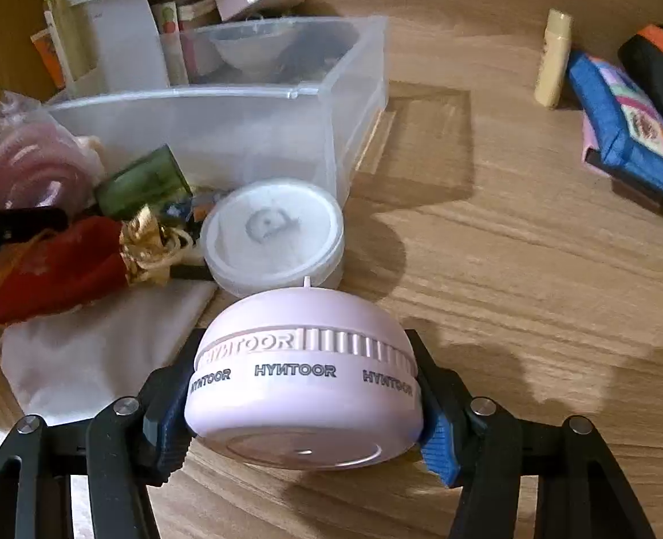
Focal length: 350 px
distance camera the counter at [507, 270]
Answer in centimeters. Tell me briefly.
Looking through the camera, the counter at [507, 270] is about 16.7 centimeters away.

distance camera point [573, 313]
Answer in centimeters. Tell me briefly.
Looking through the camera, point [573, 313] is about 14.8 centimeters away.

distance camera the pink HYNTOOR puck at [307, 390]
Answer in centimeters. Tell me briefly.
Looking through the camera, the pink HYNTOOR puck at [307, 390] is about 6.7 centimeters away.

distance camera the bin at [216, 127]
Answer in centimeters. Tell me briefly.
Looking through the camera, the bin at [216, 127] is about 17.2 centimeters away.

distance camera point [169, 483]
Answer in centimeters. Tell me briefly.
Looking through the camera, point [169, 483] is about 11.0 centimeters away.

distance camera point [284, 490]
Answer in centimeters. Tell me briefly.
Looking through the camera, point [284, 490] is about 11.0 centimeters away.

